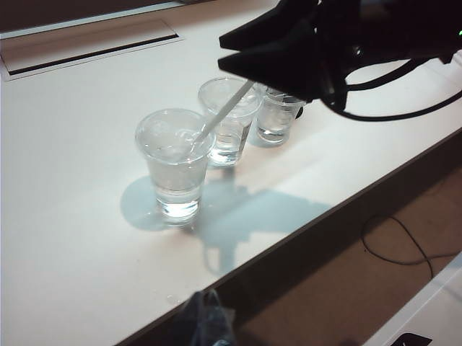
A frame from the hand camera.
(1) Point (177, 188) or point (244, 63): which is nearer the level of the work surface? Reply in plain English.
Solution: Point (177, 188) is lower.
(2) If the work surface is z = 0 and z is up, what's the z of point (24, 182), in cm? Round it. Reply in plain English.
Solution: Its height is 0 centimetres.
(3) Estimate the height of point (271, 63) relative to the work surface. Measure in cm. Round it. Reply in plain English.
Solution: It's 28 centimetres up.
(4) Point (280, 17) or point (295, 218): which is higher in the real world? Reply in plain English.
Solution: Point (280, 17) is higher.
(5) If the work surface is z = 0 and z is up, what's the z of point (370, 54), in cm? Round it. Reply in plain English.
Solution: Its height is 29 centimetres.
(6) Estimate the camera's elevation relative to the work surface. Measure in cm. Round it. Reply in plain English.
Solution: The camera is at 43 centimetres.
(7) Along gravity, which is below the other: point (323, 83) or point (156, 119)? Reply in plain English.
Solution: Point (156, 119) is lower.
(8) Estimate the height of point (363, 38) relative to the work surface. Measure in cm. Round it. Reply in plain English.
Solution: It's 30 centimetres up.
